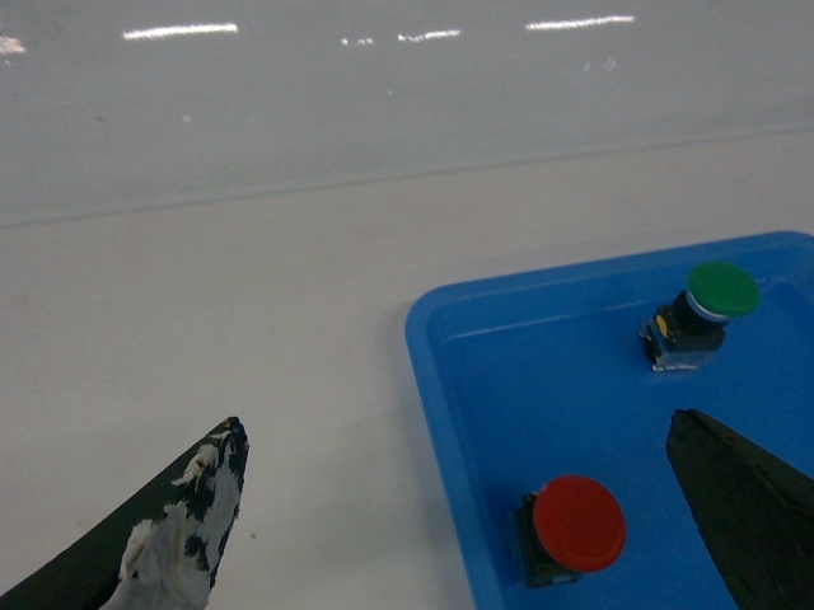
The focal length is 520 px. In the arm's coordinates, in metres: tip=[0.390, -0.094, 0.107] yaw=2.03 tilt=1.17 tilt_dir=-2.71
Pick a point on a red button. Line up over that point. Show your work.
Red button: at (580, 528)
Going straight down, the gripper lands at: (422, 593)
Gap right in the picture ≈ 0.062 m
Gap up in the picture ≈ 0.013 m
Picture right, in the arm's axes = (cos(yaw), sin(yaw)) = (cos(2.03), sin(2.03)) = (-0.443, 0.896)
Picture up, in the arm's axes = (-sin(yaw), cos(yaw)) = (-0.896, -0.443)
Move = gap right × picture right + gap up × picture up = 0.062 × (-0.443, 0.896) + 0.013 × (-0.896, -0.443) = (-0.039, 0.050) m
New position = tip + move = (0.390, -0.094) + (-0.039, 0.050) = (0.351, -0.044) m
Distance to move = √((-0.039)² + 0.050²) = 0.063 m
Lined up to begin with (within 0.02 m)? 0.063 ≥ 0.02, so no
